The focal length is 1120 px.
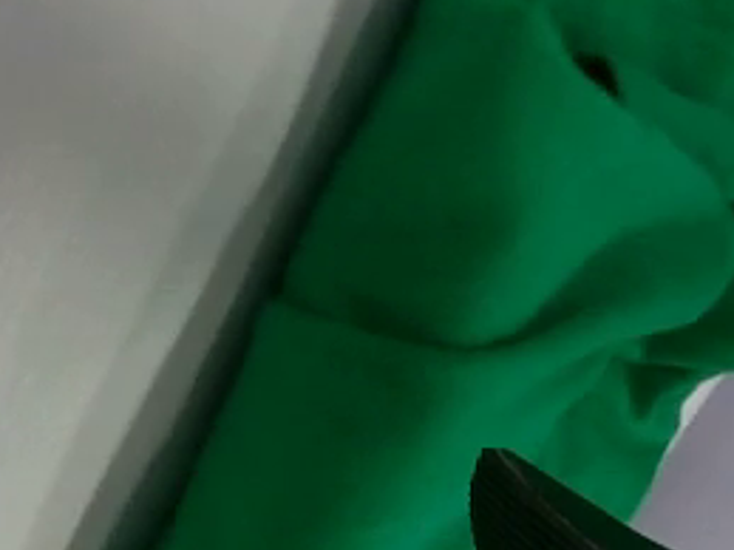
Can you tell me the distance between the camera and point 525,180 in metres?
0.154

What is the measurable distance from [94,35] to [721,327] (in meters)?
0.195

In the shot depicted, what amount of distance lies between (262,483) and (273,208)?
41 millimetres

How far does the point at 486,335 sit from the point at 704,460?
743mm

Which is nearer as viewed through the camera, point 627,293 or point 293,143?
point 293,143

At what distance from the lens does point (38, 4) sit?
109mm

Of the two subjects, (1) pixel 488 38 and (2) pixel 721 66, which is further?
(2) pixel 721 66

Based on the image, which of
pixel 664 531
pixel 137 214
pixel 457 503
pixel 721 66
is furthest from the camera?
pixel 664 531

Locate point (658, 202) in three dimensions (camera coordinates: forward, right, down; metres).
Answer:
(0.188, 0.047, -0.012)

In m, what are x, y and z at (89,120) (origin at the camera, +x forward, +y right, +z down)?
(0.125, -0.031, -0.017)

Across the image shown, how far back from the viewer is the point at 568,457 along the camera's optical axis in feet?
0.905

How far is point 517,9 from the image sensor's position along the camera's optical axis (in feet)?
0.492

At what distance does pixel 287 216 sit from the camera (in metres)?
0.173

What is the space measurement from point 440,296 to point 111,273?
0.149 ft

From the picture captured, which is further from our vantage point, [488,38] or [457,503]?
[457,503]

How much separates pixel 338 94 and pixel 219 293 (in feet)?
0.113

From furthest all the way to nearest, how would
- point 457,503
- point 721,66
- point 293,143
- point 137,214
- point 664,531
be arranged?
point 664,531 > point 721,66 > point 457,503 > point 293,143 > point 137,214

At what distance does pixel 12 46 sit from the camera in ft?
0.360

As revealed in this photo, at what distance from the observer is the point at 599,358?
0.682 feet

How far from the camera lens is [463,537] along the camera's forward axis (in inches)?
7.82

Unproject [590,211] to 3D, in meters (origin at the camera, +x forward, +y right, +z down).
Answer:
(0.169, 0.033, -0.009)

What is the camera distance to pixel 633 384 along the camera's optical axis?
287 mm

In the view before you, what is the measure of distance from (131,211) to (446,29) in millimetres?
49
